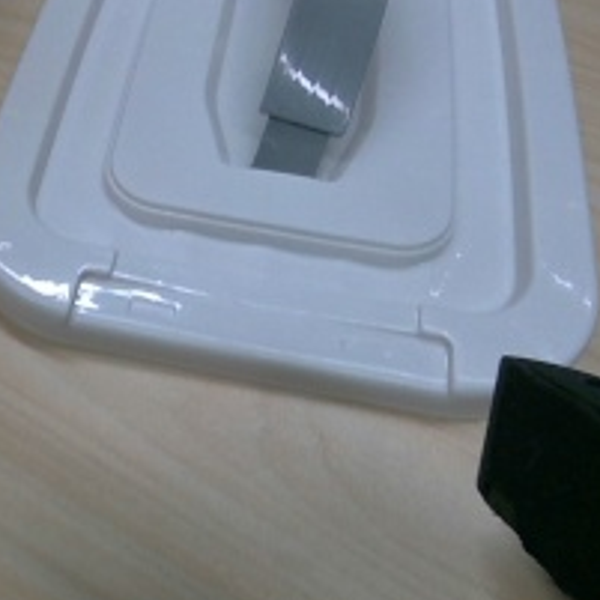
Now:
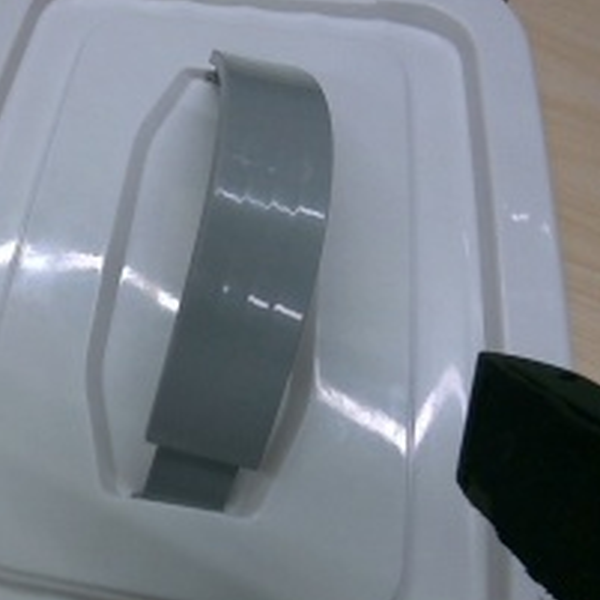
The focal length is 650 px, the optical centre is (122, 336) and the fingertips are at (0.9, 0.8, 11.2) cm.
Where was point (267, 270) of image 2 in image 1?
out of view
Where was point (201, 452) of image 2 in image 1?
[302, 120]
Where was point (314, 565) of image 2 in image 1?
[384, 212]
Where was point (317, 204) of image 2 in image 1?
out of view
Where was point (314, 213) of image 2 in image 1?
out of view
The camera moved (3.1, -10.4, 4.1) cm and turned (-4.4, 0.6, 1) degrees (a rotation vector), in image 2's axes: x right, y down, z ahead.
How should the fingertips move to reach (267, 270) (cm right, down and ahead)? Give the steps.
Match in image 1: out of view, so can't triangulate
Depth by eye ≈ 12.5 cm
Right of the camera = (x - centre x) * depth / focal length = (267 - 122) * 12.5 / 650 = 2.8 cm
Down from the camera = (y - centre y) * depth / focal length = (270 - 336) * 12.5 / 650 = -1.3 cm
Offset = (right, down, depth) - fingertips = (2.8, -1.3, 12.5) - (0.9, 0.8, 11.2) = (1.9, -2.1, 1.3) cm
Would closing now pinch that exact spot? no
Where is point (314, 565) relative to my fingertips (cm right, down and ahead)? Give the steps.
Match in image 1: (384, 212)
Lens distortion: small
With the camera's turn undone = (384, 212) rotated by (4.4, -0.6, -1) degrees = (378, 155)
Shift in y = 155 - 565 = -410 px
Pixels from centre = 155 - 336 = -181 px
Depth = (focal length * move down - pixels from centre * move ahead) / shift = (650 * (-10.4) - (-181) * 4.1) / (-410) = (-6760 - (-742.1)) / (-410) = -6017.9 / (-410) = 14.7 cm
Right of the camera = (x - centre x) * depth / focal length = (314 - 122) * 14.7 / 650 = 4.3 cm
Down from the camera = (y - centre y) * depth / focal length = (565 - 336) * 14.7 / 650 = 5.2 cm
Offset = (right, down, depth) - fingertips = (4.3, 5.2, 14.7) - (0.9, 0.8, 11.2) = (3.4, 4.4, 3.5) cm
Would closing now pinch that exact spot? no
